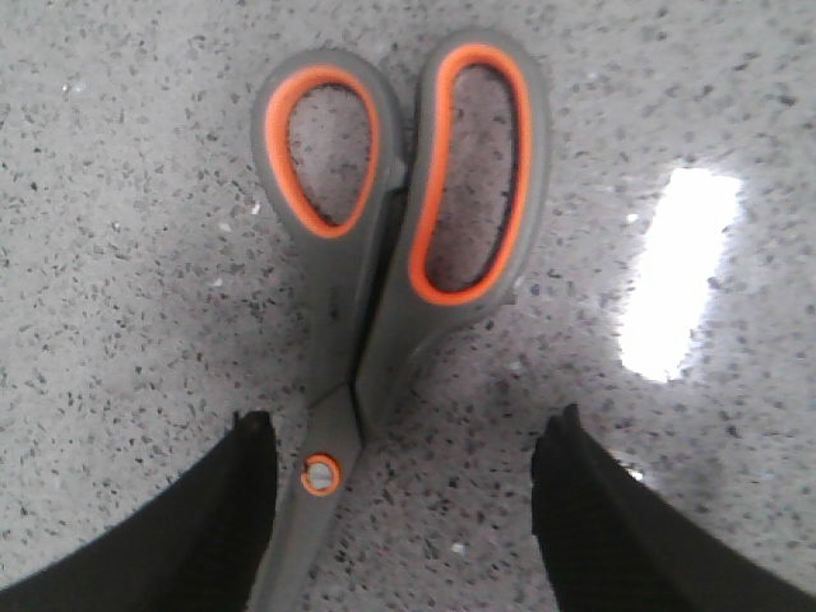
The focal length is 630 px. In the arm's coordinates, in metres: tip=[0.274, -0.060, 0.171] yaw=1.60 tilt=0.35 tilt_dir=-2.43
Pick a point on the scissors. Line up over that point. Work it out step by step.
Scissors: pixel (375, 325)
Where the gripper would land: (447, 387)
Error right in the picture ≈ -0.017 m
Error up in the picture ≈ 0.018 m
Picture right, in the arm's axes = (cos(yaw), sin(yaw)) = (cos(1.60), sin(1.60)) = (-0.029, 1.000)
Picture up, in the arm's axes = (-sin(yaw), cos(yaw)) = (-1.000, -0.029)
Move = error right * picture right + error up * picture up = -0.017 * (-0.029, 1.000) + 0.018 * (-1.000, -0.029) = (-0.018, -0.018) m
Goal = tip + move = (0.274, -0.060) + (-0.018, -0.018) = (0.256, -0.078) m
Distance to move = sqrt((-0.018)^2 + (-0.018)^2) = 0.025 m
Lined up to begin with (within 0.02 m)? 0.025 >= 0.02, so no
